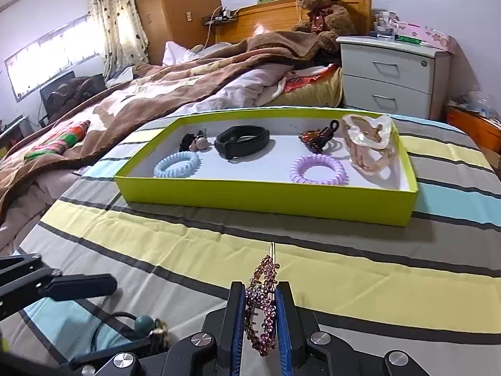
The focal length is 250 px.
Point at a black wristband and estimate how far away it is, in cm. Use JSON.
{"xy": [239, 145], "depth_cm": 25.7}
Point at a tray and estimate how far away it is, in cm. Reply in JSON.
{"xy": [255, 183], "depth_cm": 18.1}
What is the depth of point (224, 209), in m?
0.21
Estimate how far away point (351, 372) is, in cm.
6.1
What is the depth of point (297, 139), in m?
0.28
